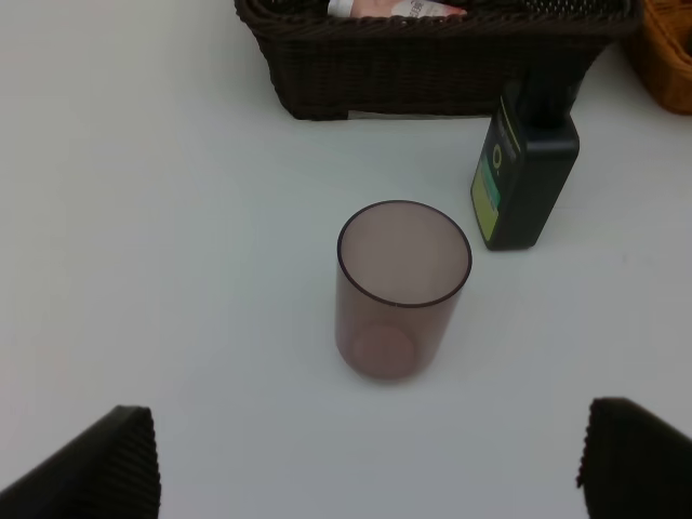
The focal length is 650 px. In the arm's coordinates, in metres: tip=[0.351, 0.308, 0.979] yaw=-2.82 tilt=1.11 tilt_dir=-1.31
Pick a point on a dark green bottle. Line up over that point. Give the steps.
Dark green bottle: at (530, 154)
Going straight down, the gripper lands: below the image
Gap right in the image ≈ 0.120 m
Gap up in the image ≈ 0.244 m
Image right, in the arm's axes = (cos(yaw), sin(yaw)) = (cos(-2.82), sin(-2.82)) = (-0.949, -0.316)
Image up, in the arm's axes = (-sin(yaw), cos(yaw)) = (0.316, -0.949)
Move = gap right × image right + gap up × image up = 0.120 × (-0.949, -0.316) + 0.244 × (0.316, -0.949) = (-0.037, -0.269) m
Target = tip + move = (0.351, 0.308) + (-0.037, -0.269) = (0.314, 0.039) m
Length of the move = √((-0.037)² + (-0.269)²) = 0.272 m
Lined up before moving (within 0.02 m)? 0.272 ≥ 0.02, so no
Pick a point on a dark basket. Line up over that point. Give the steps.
Dark basket: at (448, 65)
Going straight down, the gripper lands: below the image
Gap right in the image ≈ 0.093 m
Gap up in the image ≈ 0.384 m
Image right, in the arm's axes = (cos(yaw), sin(yaw)) = (cos(-2.82), sin(-2.82)) = (-0.949, -0.316)
Image up, in the arm's axes = (-sin(yaw), cos(yaw)) = (0.316, -0.949)
Move = gap right × image right + gap up × image up = 0.093 × (-0.949, -0.316) + 0.384 × (0.316, -0.949) = (0.033, -0.394) m
Target = tip + move = (0.351, 0.308) + (0.033, -0.394) = (0.384, -0.086) m
Length of the move = √(0.033² + (-0.394)²) = 0.395 m
Lined up before moving (within 0.02 m)? 0.395 ≥ 0.02, so no
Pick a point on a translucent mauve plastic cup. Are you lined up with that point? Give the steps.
Translucent mauve plastic cup: at (404, 254)
Going straight down, the gripper lands: below the image
Gap right in the image ≈ 0.049 m
Gap up in the image ≈ 0.194 m
Image right, in the arm's axes = (cos(yaw), sin(yaw)) = (cos(-2.82), sin(-2.82)) = (-0.949, -0.316)
Image up, in the arm's axes = (-sin(yaw), cos(yaw)) = (0.316, -0.949)
Move = gap right × image right + gap up × image up = 0.049 × (-0.949, -0.316) + 0.194 × (0.316, -0.949) = (0.015, -0.200) m
Target = tip + move = (0.351, 0.308) + (0.015, -0.200) = (0.366, 0.108) m
Length of the move = √(0.015² + (-0.200)²) = 0.201 m
Lined up (within 0.02 m)? 0.201 ≥ 0.02, so no
